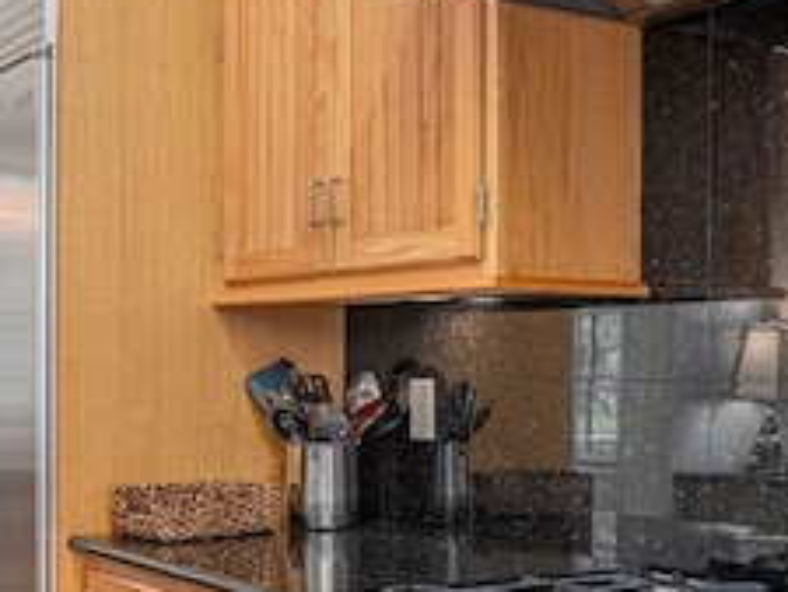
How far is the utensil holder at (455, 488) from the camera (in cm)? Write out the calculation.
Edge pixels: (454, 440), (452, 526)
Physical size ≈ 16.4 cm
Apparent size = √((454 - 452)² + (526 - 440)²) = 86 px
Focal length ≈ 1490 px
Depth = focal length × physical size / apparent size = 1490 × 16.4 / 86 = 284.1 cm
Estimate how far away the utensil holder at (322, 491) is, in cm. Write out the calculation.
Edge pixels: (326, 440), (326, 531)
Physical size ≈ 17.9 cm
Apparent size = 531 - 440 = 91 px
Depth = focal length × physical size / apparent size = 1490 × 17.9 / 91 = 293.1 cm
